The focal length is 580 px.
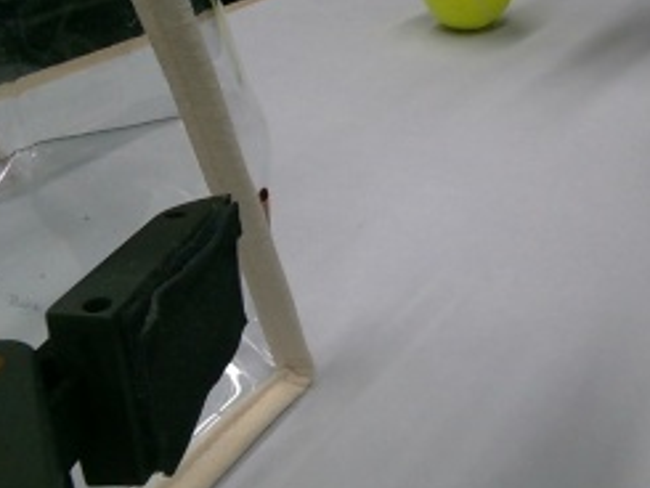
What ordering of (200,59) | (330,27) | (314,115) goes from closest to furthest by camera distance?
1. (200,59)
2. (314,115)
3. (330,27)

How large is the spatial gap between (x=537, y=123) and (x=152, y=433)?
10.25 inches

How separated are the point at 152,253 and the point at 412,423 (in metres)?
0.105

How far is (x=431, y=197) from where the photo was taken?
24.8 centimetres

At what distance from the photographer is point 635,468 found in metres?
0.140

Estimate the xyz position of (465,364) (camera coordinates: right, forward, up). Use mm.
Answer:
(44, 176, -38)

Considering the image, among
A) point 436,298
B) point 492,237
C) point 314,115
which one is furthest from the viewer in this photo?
point 314,115

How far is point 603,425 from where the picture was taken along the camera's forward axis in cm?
15.0

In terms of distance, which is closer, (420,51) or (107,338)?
(107,338)

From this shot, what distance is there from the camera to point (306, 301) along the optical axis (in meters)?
0.211

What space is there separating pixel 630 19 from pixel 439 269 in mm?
295

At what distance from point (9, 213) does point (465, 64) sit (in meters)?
0.261

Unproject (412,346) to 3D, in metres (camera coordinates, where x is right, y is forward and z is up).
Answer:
(0.029, 0.186, -0.033)

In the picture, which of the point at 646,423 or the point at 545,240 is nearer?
the point at 646,423

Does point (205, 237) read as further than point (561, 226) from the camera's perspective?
No

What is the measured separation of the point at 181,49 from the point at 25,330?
5.98 inches

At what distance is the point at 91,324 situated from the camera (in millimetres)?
72

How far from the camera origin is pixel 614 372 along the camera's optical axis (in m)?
0.163

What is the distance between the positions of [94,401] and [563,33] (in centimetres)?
39.3

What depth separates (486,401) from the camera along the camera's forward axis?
0.164 m

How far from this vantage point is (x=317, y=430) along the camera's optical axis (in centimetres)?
16.8

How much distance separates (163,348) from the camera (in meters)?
0.078

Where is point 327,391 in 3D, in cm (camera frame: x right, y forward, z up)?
(0.2, 17.9, -4.5)
